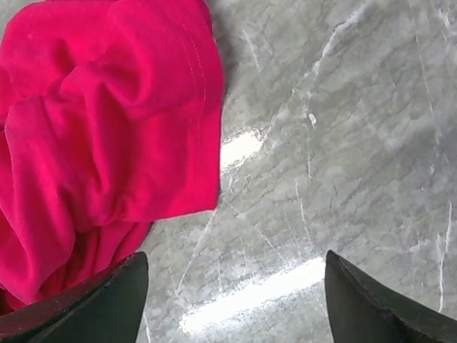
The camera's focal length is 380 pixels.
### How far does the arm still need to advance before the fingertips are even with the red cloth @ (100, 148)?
about 10.0 cm

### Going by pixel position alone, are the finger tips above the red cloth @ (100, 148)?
no

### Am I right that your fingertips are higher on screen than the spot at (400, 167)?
no

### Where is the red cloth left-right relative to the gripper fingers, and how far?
left: 8.7 cm

